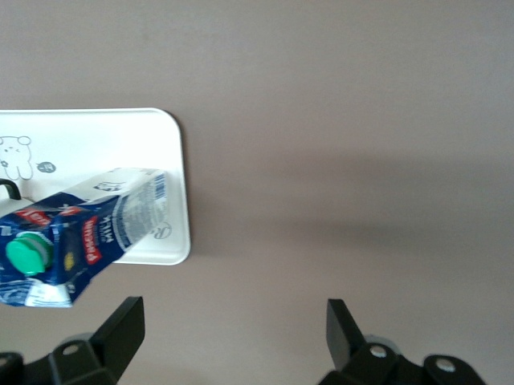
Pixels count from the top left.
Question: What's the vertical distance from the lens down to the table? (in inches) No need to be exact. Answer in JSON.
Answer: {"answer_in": 15}

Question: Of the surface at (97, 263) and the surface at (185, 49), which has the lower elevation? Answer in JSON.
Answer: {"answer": "surface at (185, 49)"}

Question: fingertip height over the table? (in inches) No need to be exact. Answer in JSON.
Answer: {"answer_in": 10}

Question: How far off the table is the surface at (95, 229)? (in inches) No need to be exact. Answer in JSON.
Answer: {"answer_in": 6}

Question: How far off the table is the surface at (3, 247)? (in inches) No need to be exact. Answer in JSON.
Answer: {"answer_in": 8}

